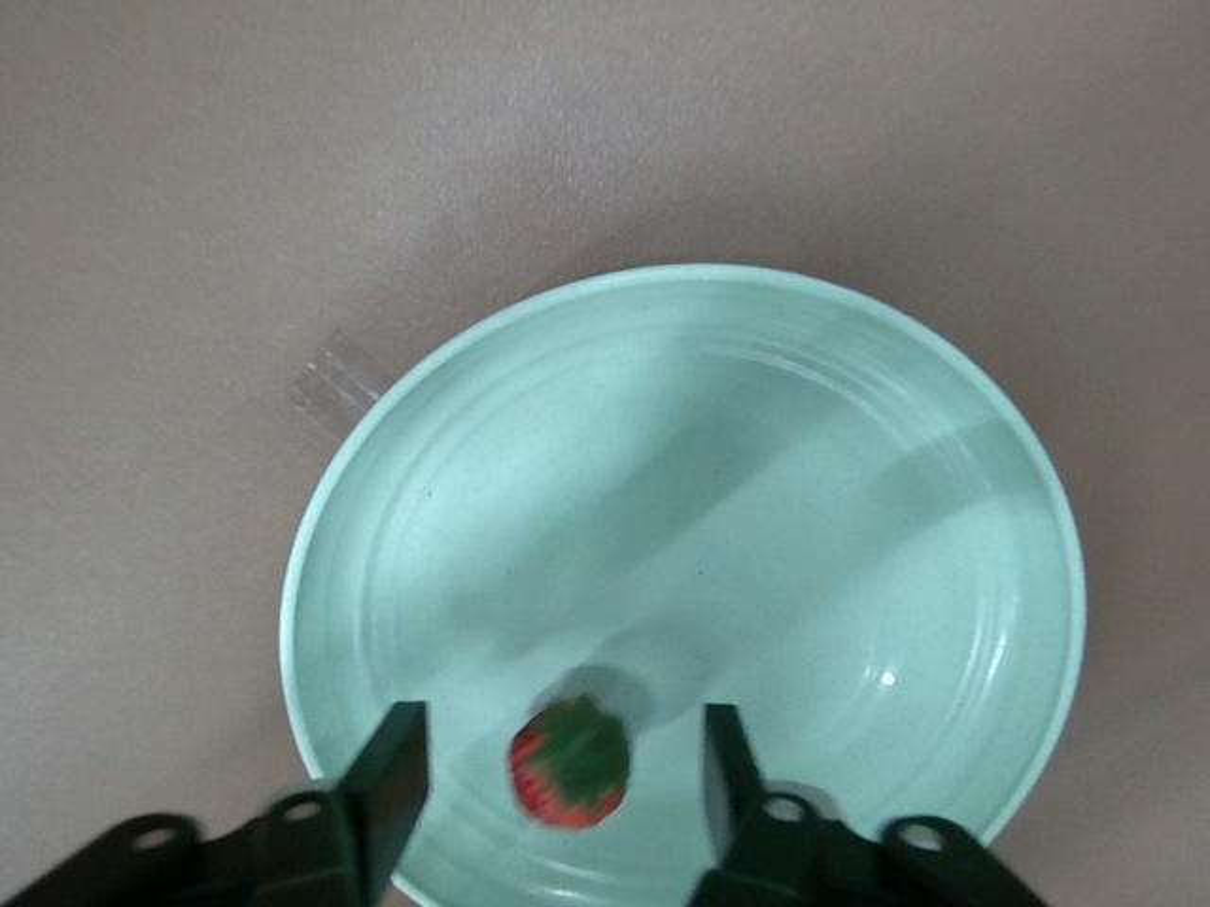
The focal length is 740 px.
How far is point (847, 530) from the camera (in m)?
0.19
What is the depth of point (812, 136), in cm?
17.1
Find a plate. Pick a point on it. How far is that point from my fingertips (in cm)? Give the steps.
Where the fingertips would meet: at (565, 738), depth ≈ 16.4 cm
Plate: at (813, 492), depth ≈ 18.7 cm
Forward = object depth − fingertip depth = 18.7 − 16.4 = 2.3 cm
Right of the fingertips ≈ 6.2 cm
Down from the fingertips ≈ -5.4 cm
Total distance = √(forward² + right² + down²) = √(2.3² + 6.2² + (-5.4)²) = 8.5 cm
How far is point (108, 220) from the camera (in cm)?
17.1
